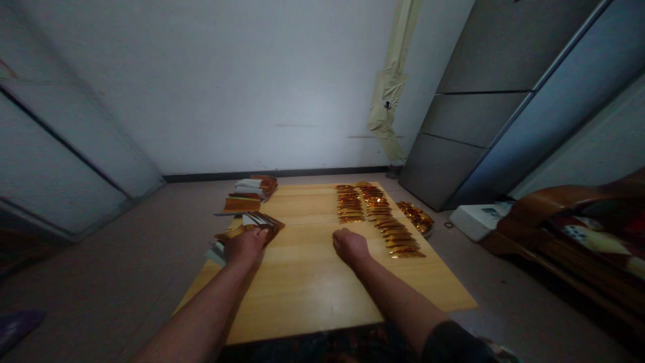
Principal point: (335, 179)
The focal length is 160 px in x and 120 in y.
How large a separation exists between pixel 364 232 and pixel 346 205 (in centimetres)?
15.3

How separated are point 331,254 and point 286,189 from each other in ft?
1.353

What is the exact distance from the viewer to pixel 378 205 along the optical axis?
0.615m

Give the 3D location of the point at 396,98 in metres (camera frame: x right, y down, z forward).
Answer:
(0.557, -0.978, 1.443)

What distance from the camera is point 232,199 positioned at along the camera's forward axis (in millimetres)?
597

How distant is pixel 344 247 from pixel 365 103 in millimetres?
1536

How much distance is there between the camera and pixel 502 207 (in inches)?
46.69

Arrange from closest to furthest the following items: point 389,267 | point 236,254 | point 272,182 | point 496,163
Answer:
point 236,254
point 389,267
point 272,182
point 496,163

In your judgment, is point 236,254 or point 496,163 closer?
point 236,254

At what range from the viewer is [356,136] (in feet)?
5.307

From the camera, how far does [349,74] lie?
1277 mm

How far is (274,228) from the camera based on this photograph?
0.469 m

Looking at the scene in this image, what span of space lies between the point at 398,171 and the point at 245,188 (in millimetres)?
1605

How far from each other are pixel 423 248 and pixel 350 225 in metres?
0.218

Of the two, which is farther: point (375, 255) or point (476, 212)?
point (476, 212)

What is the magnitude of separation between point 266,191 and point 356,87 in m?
1.366

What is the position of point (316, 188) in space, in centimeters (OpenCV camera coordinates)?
(-8.6, 5.6, 72.8)

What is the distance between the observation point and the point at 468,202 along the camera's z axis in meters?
1.344

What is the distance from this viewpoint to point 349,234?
420 mm

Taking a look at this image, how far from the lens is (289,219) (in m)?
0.545

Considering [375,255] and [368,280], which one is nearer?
[368,280]

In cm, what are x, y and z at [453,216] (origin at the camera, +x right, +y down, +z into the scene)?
(84.8, 35.4, 113.2)

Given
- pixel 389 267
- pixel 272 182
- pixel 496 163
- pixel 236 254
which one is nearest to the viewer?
pixel 236 254
